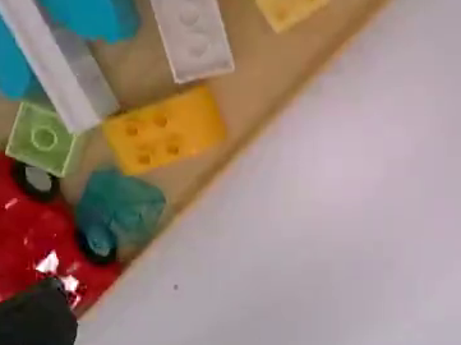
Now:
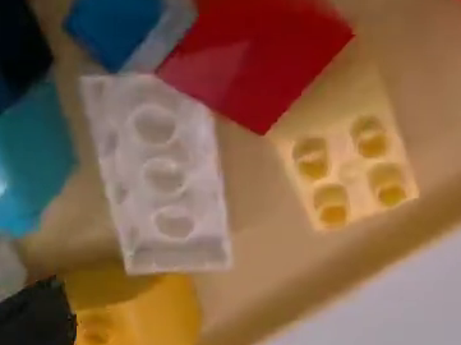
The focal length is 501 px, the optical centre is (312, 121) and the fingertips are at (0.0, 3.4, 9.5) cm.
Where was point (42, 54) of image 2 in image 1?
out of view
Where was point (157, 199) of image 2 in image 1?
[186, 33]
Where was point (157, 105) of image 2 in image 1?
out of view
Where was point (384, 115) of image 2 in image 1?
out of view
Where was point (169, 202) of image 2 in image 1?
[193, 34]
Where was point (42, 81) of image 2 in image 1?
out of view
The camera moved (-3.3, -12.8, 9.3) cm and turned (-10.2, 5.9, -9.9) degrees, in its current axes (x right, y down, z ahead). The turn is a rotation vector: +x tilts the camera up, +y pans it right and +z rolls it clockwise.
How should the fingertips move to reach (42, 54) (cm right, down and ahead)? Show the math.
In image 1: out of view, so can't triangulate
Depth ≈ 12.8 cm
Right of the camera = (x − centre x) × depth / focal length = (42 − 312) × 12.8 / 501 = -6.9 cm
Down from the camera = (y − centre y) × depth / focal length = (54 − 121) × 12.8 / 501 = -1.7 cm
Offset = (right, down, depth) − fingertips = (-6.9, -1.7, 12.8) − (0.0, 3.4, 9.5) = (-6.9, -5.1, 3.3) cm
Between the fingers? no
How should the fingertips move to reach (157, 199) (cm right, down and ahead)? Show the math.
In image 1: (186, 33)
Lens distortion: small
Corrected for the turn = (186, 33) rotated by (10.2, -5.9, 9.9) degrees = (148, -94)
Disparity in y = -94 − 199 = -293 px
Pixels from centre = -94 − 121 = -215 px
Depth = (focal length × move down − pixels from centre × move ahead) / disparity = (501 × (-12.8) − (-215) × 9.3) / (-293) = (-6412.8 − (-1999.5)) / (-293) = -4413.3 / (-293) = 15.1 cm
Right of the camera = (x − centre x) × depth / focal length = (157 − 312) × 15.1 / 501 = -4.7 cm
Down from the camera = (y − centre y) × depth / focal length = (199 − 121) × 15.1 / 501 = 2.4 cm
Offset = (right, down, depth) − fingertips = (-4.7, 2.4, 15.1) − (0.0, 3.4, 9.5) = (-4.7, -1.0, 5.6) cm
Between the fingers? no
